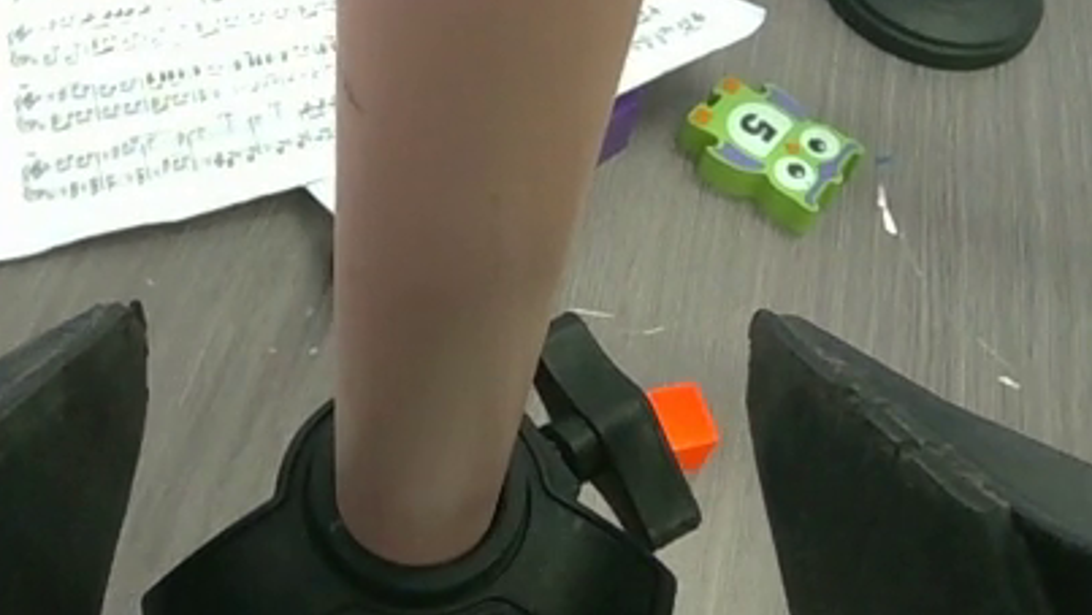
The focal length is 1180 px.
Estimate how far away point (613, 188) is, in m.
0.51
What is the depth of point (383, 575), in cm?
12.9
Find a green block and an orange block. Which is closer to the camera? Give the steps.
Green block: at (779, 161), depth ≈ 50.3 cm
Orange block: at (697, 423), depth ≈ 41.9 cm
Comparison: 41.9 < 50.3
Closer: orange block
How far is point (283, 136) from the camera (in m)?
0.50
